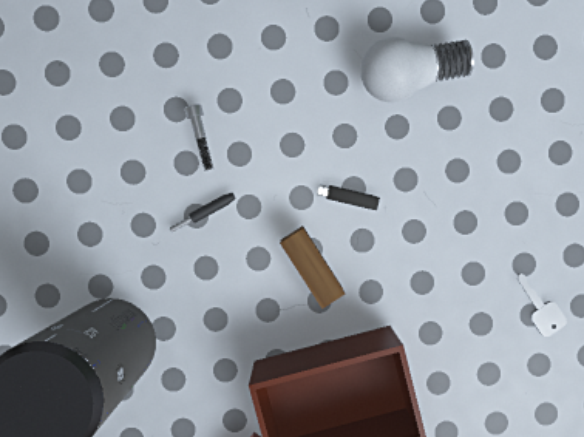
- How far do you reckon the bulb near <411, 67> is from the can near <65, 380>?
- about 281 mm
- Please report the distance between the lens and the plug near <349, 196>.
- about 410 mm
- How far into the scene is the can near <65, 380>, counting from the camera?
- about 301 mm
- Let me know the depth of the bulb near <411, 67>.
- about 369 mm
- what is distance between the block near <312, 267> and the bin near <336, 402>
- about 111 mm
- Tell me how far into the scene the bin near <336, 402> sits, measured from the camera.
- about 422 mm
